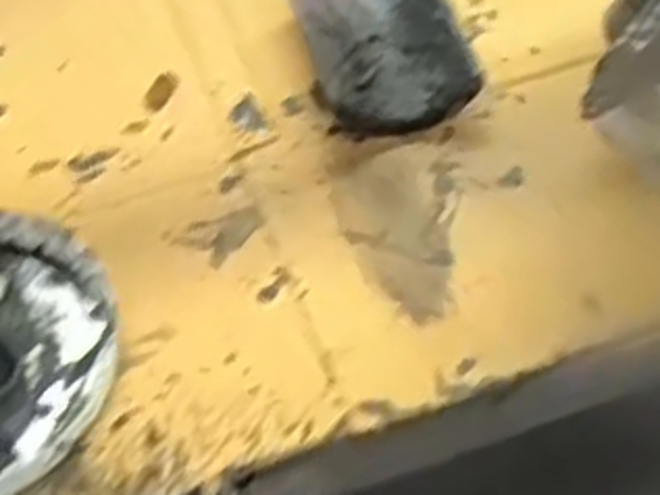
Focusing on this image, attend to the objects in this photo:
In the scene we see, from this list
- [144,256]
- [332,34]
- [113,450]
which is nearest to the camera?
[113,450]

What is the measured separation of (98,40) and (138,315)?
15.7 cm

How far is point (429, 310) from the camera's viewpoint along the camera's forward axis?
1.423 feet

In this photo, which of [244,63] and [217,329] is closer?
[217,329]

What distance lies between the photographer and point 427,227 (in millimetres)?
459

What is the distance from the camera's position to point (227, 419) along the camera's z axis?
40.8 cm

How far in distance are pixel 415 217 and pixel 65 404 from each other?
0.484ft

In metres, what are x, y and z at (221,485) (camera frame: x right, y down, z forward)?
(-0.035, 0.078, 0.397)

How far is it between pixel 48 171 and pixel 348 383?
160mm

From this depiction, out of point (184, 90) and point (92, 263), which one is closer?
point (92, 263)

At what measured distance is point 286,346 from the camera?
0.425 meters

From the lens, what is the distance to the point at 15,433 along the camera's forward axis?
16.01 inches

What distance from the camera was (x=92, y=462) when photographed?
403mm

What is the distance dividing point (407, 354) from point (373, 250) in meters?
0.049

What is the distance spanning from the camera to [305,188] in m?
0.476

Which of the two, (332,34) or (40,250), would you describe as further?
(332,34)

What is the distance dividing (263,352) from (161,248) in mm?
64

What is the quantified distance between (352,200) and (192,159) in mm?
70

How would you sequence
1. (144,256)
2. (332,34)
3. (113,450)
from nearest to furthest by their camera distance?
(113,450)
(144,256)
(332,34)

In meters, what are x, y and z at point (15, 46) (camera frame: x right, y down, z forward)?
(-0.141, -0.091, 0.536)

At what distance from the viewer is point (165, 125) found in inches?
19.59

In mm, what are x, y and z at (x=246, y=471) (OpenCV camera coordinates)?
(-27, 73, 399)

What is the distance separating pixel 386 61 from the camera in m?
0.504
